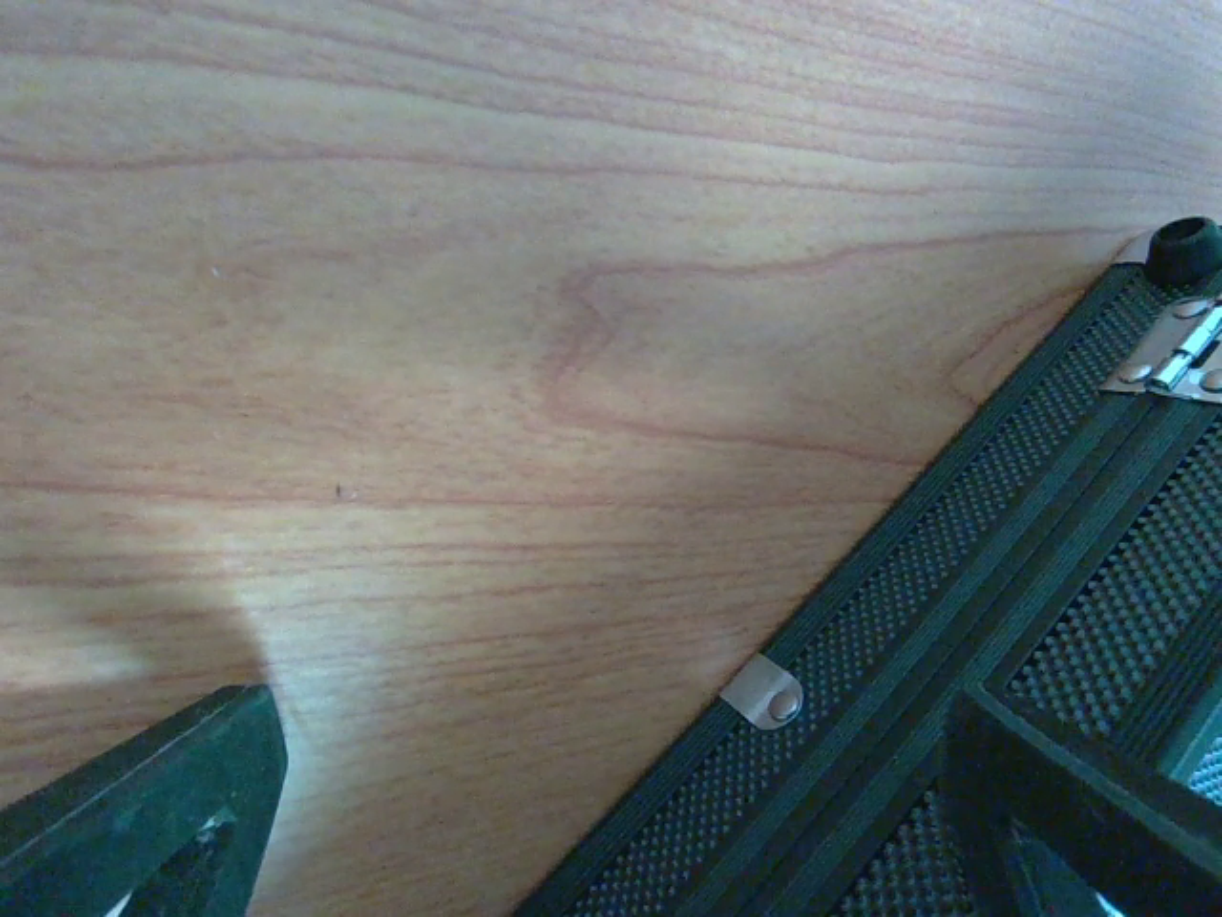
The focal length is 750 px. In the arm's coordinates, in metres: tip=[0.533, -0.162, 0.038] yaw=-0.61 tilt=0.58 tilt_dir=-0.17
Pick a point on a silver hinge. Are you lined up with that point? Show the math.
Silver hinge: pixel (760, 692)
Going straight down, the gripper lands at: (527, 656)
Error right in the picture ≈ 0.041 m
Error up in the picture ≈ -0.013 m
Picture right, in the arm's axes = (cos(yaw), sin(yaw)) = (cos(-0.61), sin(-0.61)) = (0.820, -0.573)
Picture up, in the arm's axes = (-sin(yaw), cos(yaw)) = (0.573, 0.820)
Move = error right × picture right + error up × picture up = 0.041 × (0.820, -0.573) + (-0.013) × (0.573, 0.820) = (0.026, -0.034) m
Goal = tip + move = (0.533, -0.162) + (0.026, -0.034) = (0.559, -0.196) m
Length of the move = √(0.026² + (-0.034)²) = 0.043 m
Lined up (within 0.02 m)? 0.043 ≥ 0.02, so no
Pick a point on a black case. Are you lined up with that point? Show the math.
Black case: pixel (1041, 572)
Going straight down, the gripper lands at: (527, 656)
Error right in the picture ≈ 0.078 m
Error up in the picture ≈ 0.011 m
Picture right, in the arm's axes = (cos(yaw), sin(yaw)) = (cos(-0.61), sin(-0.61)) = (0.820, -0.573)
Picture up, in the arm's axes = (-sin(yaw), cos(yaw)) = (0.573, 0.820)
Move = error right × picture right + error up × picture up = 0.078 × (0.820, -0.573) + 0.011 × (0.573, 0.820) = (0.070, -0.036) m
Goal = tip + move = (0.533, -0.162) + (0.070, -0.036) = (0.603, -0.198) m
Length of the move = √(0.070² + (-0.036)²) = 0.079 m
Lined up (within 0.02 m)? 0.079 ≥ 0.02, so no
